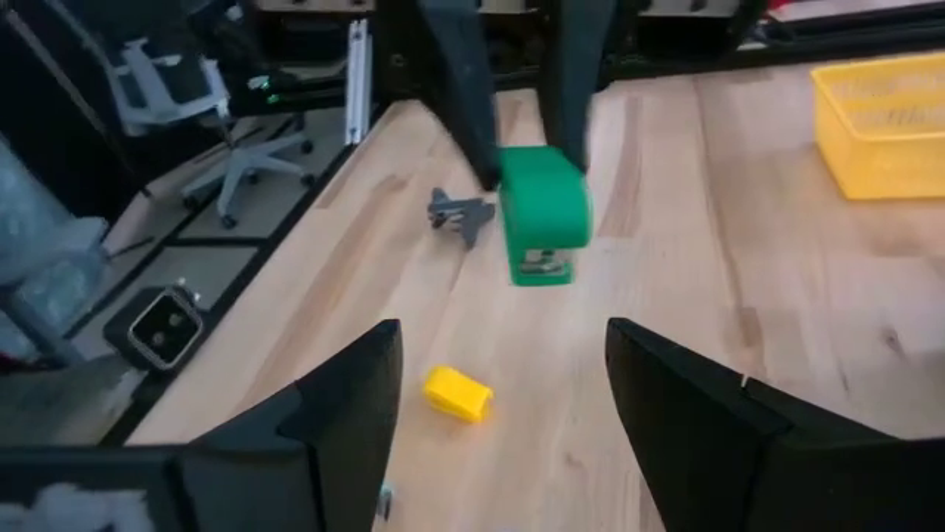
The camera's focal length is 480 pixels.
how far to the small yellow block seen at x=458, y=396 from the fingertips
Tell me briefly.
The small yellow block seen at x=458, y=396 is 16.8 cm away.
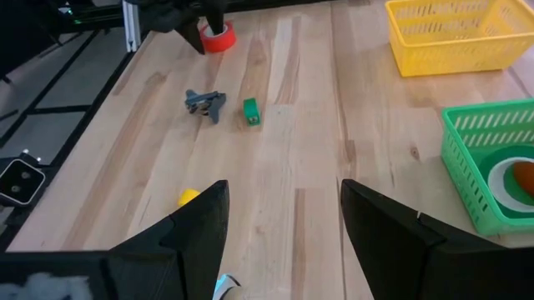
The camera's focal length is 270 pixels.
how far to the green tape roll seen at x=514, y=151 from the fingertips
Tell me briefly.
The green tape roll seen at x=514, y=151 is 23.2 cm away.
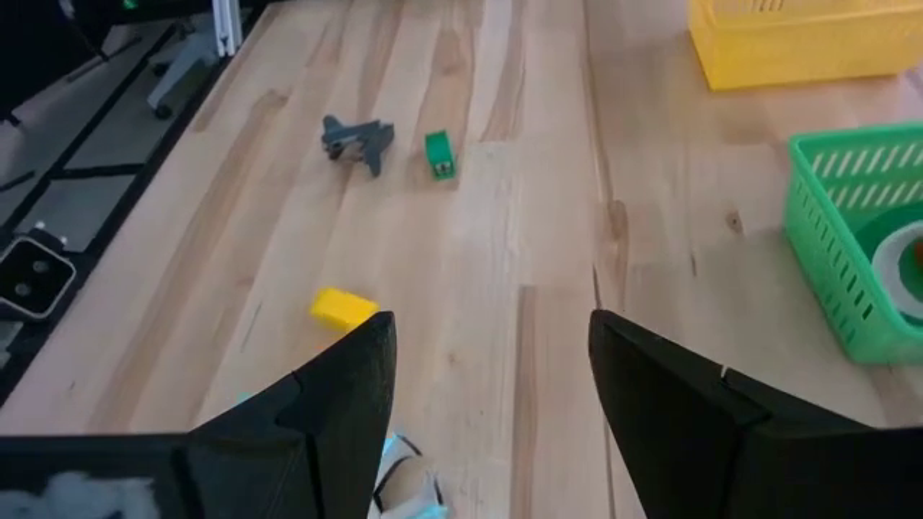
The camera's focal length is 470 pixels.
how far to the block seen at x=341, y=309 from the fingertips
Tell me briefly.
The block seen at x=341, y=309 is 17.7 cm away.
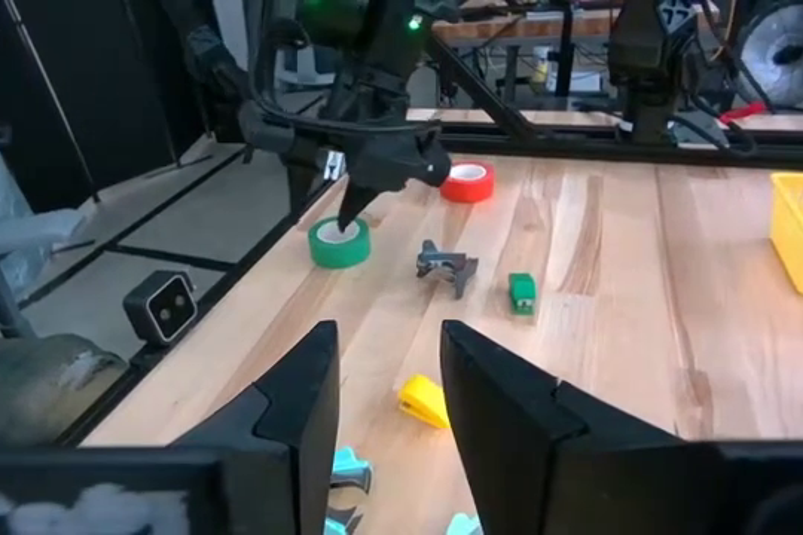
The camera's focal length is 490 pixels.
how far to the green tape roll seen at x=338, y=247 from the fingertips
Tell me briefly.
The green tape roll seen at x=338, y=247 is 35.6 cm away.
